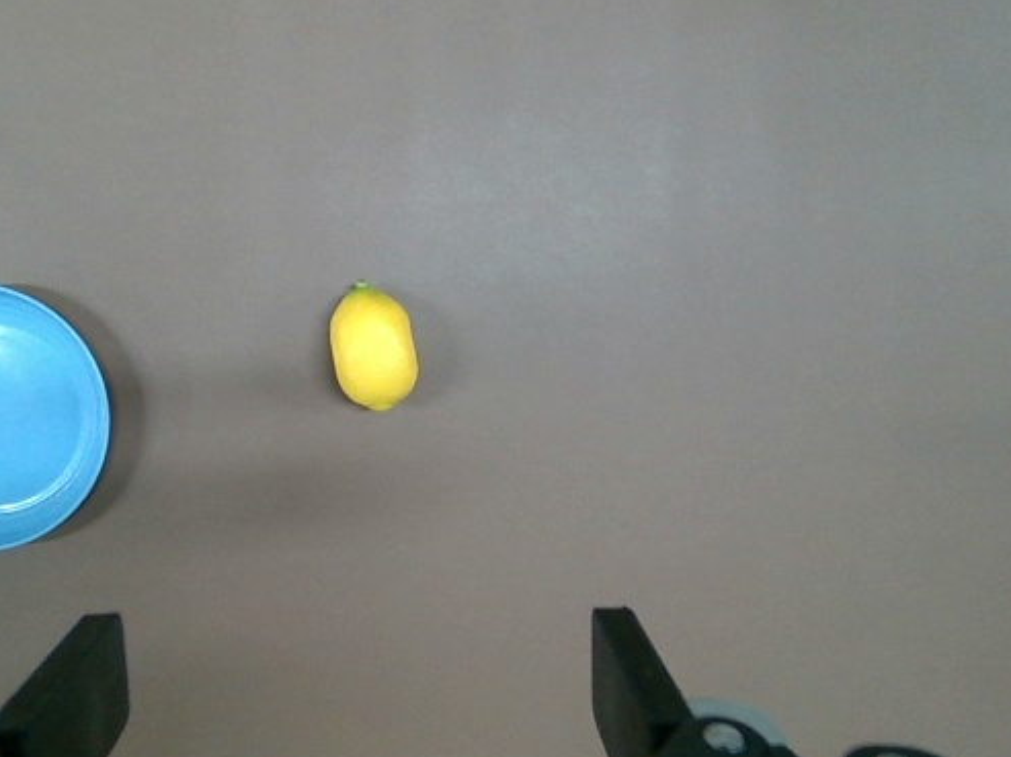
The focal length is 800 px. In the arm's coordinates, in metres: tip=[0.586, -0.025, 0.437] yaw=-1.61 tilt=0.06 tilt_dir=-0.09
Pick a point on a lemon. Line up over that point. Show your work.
Lemon: at (374, 353)
Spot straight below the gripper: (390, 386)
Error right in the picture ≈ -0.010 m
Error up in the picture ≈ 0.024 m
Picture right, in the arm's axes = (cos(yaw), sin(yaw)) = (cos(-1.61), sin(-1.61)) = (-0.039, -0.999)
Picture up, in the arm's axes = (-sin(yaw), cos(yaw)) = (0.999, -0.039)
Move = error right × picture right + error up × picture up = -0.010 × (-0.039, -0.999) + 0.024 × (0.999, -0.039) = (0.024, 0.009) m
New position = tip + move = (0.586, -0.025) + (0.024, 0.009) = (0.610, -0.016) m
Distance to move = √(0.024² + 0.009²) = 0.026 m
Lined up already (within 0.02 m)? 0.026 ≥ 0.02, so no
